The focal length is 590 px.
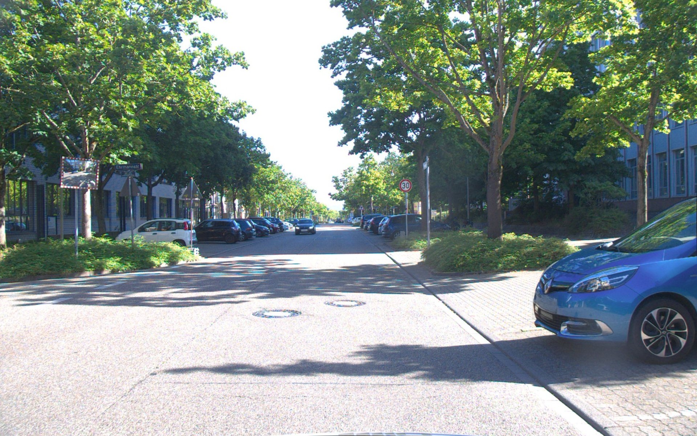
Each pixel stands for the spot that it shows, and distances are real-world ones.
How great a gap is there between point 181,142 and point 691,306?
101 ft

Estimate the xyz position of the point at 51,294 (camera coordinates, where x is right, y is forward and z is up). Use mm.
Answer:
(-6425, 12447, -1623)

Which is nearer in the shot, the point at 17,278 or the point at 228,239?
the point at 17,278

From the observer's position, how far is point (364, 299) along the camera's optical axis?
11172 mm

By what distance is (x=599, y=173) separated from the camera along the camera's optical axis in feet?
109

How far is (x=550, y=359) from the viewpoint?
6412 mm

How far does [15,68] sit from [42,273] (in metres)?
5.53

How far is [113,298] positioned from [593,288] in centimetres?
912

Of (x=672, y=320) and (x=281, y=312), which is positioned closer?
(x=672, y=320)

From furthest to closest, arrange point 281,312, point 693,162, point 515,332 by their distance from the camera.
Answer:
point 693,162 > point 281,312 > point 515,332

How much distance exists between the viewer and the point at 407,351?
6.93 m

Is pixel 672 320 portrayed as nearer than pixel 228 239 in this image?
Yes

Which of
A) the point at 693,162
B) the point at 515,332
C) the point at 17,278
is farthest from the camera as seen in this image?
the point at 693,162

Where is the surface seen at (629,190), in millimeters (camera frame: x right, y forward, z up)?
(19819, 42175, 1629)

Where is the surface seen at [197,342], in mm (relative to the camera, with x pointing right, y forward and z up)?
(-1972, 7364, -1530)

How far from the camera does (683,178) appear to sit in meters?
36.7

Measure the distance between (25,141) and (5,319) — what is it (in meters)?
16.8

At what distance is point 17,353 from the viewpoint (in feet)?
22.5

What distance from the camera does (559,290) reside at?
662 centimetres

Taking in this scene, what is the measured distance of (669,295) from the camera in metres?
5.95

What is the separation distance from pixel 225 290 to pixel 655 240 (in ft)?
29.0

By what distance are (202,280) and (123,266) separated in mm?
5218

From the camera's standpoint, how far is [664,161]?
124 ft
